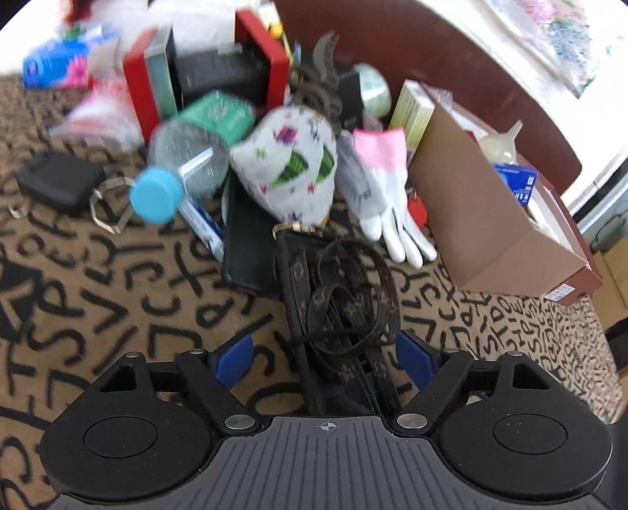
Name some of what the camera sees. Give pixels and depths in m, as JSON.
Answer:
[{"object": "patterned desk", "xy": [118, 283], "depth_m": 0.154}, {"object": "dark brown monogram strap", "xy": [345, 298], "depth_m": 0.157}, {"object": "open cardboard box", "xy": [483, 220], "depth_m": 0.280}]

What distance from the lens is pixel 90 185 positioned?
15.9 centimetres

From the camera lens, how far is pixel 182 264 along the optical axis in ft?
0.61

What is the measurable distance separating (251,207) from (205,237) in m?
0.04

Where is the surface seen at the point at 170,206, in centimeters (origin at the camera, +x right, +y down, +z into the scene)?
(-8.9, -3.4, 14.9)

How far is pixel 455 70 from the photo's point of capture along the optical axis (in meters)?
0.38

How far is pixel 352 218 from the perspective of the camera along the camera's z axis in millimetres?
293

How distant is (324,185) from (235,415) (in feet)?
0.66

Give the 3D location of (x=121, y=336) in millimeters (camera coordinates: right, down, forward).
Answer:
(-120, 41, 139)

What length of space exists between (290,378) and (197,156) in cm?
15.3

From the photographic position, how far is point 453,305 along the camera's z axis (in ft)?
0.93

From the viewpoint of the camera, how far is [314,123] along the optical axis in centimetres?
23.4

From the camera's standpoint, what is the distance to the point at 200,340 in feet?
0.53

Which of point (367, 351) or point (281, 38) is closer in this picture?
point (367, 351)

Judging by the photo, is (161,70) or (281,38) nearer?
(161,70)

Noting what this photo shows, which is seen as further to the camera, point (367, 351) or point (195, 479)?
point (367, 351)

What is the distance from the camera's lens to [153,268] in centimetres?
17.3

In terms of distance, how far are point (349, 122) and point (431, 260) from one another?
20.2 centimetres
